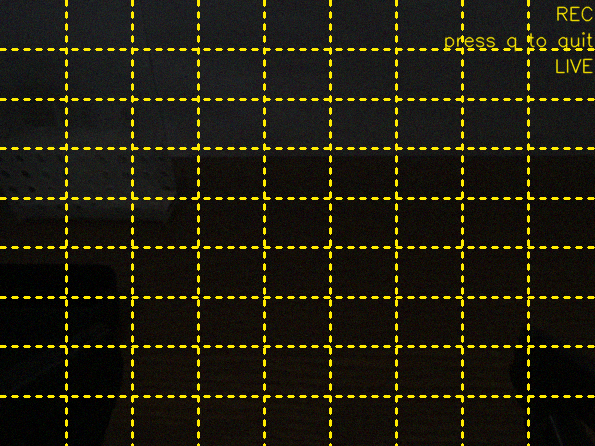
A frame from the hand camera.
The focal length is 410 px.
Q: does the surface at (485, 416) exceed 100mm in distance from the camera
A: yep
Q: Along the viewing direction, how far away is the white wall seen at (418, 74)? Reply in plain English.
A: Looking through the camera, the white wall seen at (418, 74) is about 561mm away.
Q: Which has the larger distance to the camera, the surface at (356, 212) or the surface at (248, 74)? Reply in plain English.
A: Between the surface at (356, 212) and the surface at (248, 74), the more distant from the lens is the surface at (248, 74).
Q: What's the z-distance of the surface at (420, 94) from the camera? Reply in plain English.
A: From the viewpoint of this photo, the surface at (420, 94) is 575mm away.
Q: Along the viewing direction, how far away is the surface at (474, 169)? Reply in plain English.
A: Looking through the camera, the surface at (474, 169) is about 583mm away.
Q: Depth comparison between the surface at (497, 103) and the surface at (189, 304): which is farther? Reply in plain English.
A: Given the surface at (497, 103) and the surface at (189, 304), the farther one from the lens is the surface at (497, 103).
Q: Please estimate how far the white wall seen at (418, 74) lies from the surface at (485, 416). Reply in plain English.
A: The actual distance between the white wall seen at (418, 74) and the surface at (485, 416) is close to 454mm.
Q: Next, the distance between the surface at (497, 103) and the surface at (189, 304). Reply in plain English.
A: Measured in 3D, the distance from the surface at (497, 103) to the surface at (189, 304) is 510mm.
